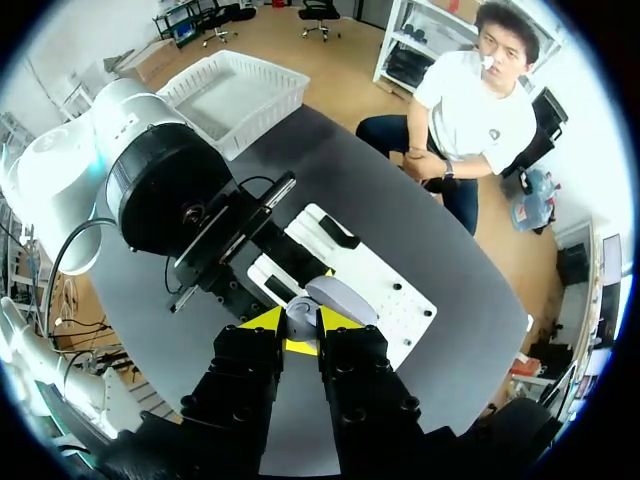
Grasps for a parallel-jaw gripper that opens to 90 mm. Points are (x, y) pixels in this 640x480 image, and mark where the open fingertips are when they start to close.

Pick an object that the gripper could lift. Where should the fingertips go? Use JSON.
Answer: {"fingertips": [[187, 269], [208, 330]]}

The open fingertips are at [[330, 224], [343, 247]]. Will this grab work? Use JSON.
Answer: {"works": false, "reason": "too_narrow"}

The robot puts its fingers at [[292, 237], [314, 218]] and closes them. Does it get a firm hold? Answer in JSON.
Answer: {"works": false, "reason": "misses"}

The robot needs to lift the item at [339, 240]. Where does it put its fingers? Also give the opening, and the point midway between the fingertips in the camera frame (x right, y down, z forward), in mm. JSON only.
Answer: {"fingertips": [[328, 245], [345, 225]], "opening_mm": 42, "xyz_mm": [45, 4, 330]}

